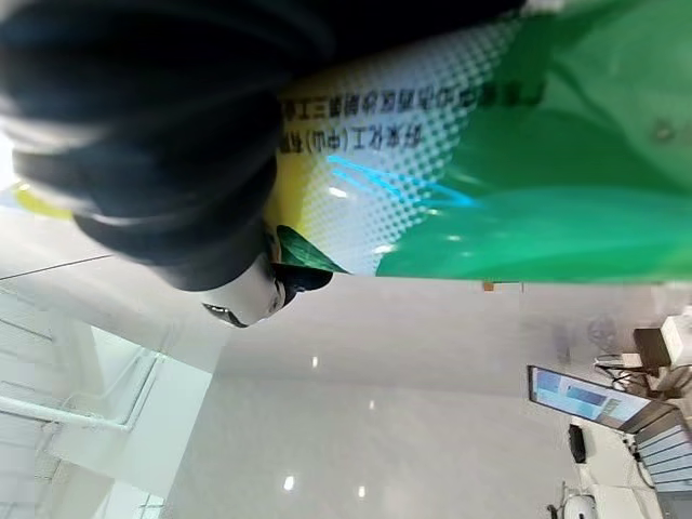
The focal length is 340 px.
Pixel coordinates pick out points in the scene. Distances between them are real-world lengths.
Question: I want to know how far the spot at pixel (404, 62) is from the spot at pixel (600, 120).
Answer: 3.6 cm

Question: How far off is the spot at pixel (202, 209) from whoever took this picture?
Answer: 6.7 cm

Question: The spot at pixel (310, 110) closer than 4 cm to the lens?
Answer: no

